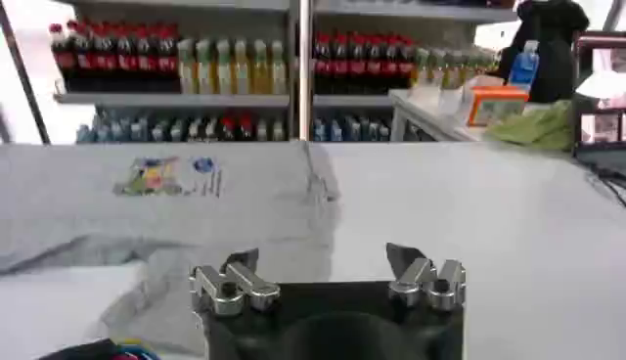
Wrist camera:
1. I'd like to know the distance between the point at (406,194) and the point at (245,119). Report lengths in cm. Round it.
107
2. The point at (71,126) is it farther from camera than the point at (336,73)?
Yes
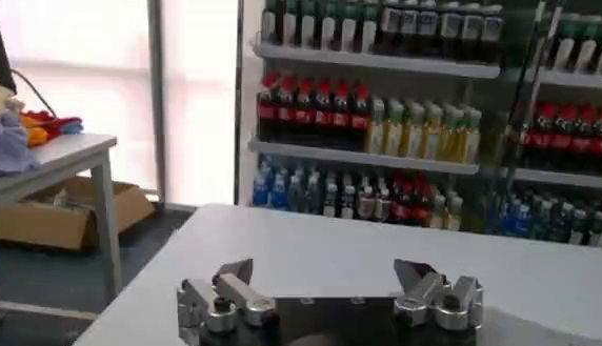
3. I'd like to know the distance between the point at (160,142) and the point at (143,176). Report lengths in cm. Round it.
28
4. The point at (189,214) is it farther from camera than the point at (40,290)?
Yes
